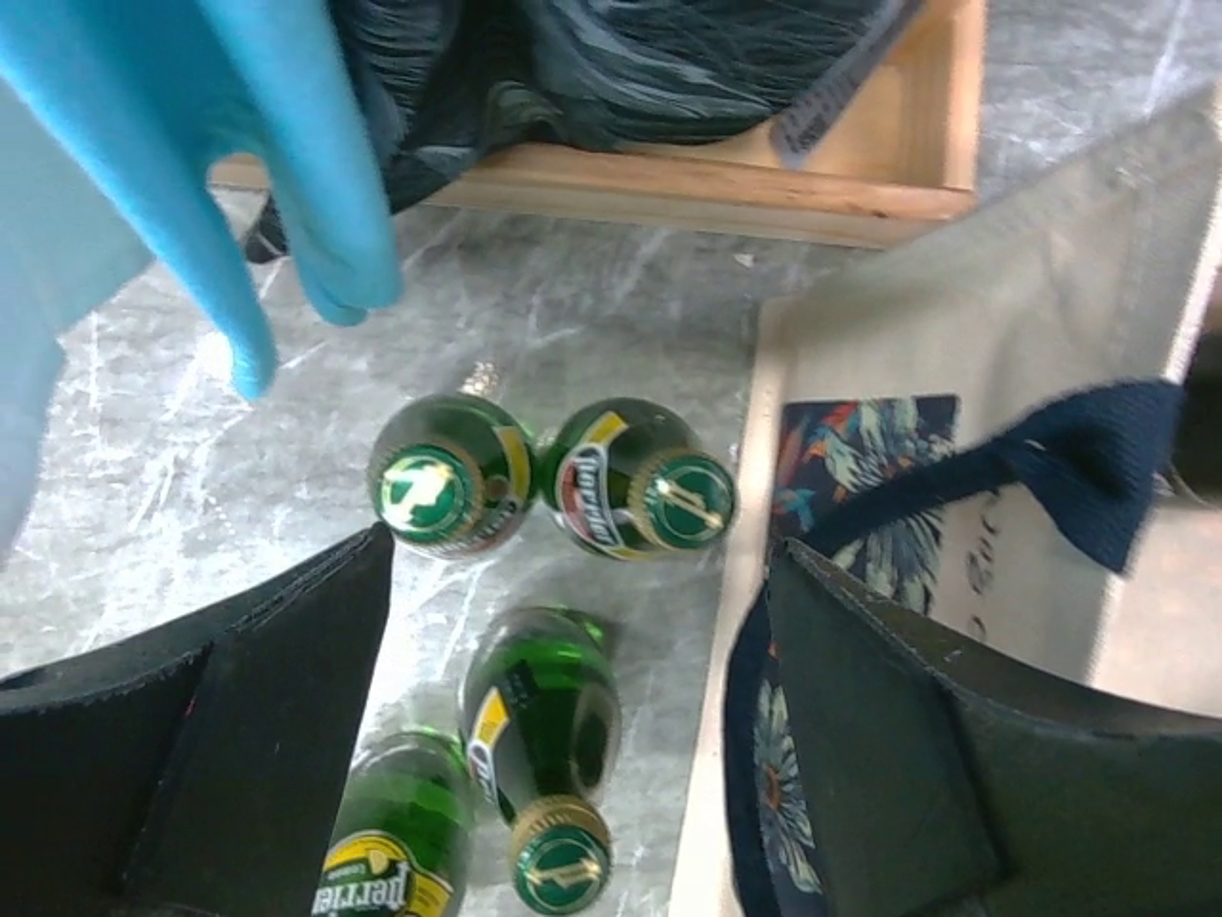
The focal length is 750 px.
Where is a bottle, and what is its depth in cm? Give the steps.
Pixel: (541, 702)
Edges: (468, 761), (611, 761)
Size in pixels = 611 − 468 = 143 px
True size ≈ 5.1 cm
Distance from the camera = focal length × true size / size in pixels = 750 × 5.1 / 143 = 26.7 cm
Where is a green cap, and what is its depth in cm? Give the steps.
Pixel: (562, 839)
Edges: (512, 855), (610, 855)
Size in pixels = 610 − 512 = 98 px
True size ≈ 2.6 cm
Distance from the camera = focal length × true size / size in pixels = 750 × 2.6 / 98 = 19.9 cm
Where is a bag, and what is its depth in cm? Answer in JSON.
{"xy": [974, 405], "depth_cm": 23.1}
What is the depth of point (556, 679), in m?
0.280
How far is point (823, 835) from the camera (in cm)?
11.1
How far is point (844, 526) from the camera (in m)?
0.215
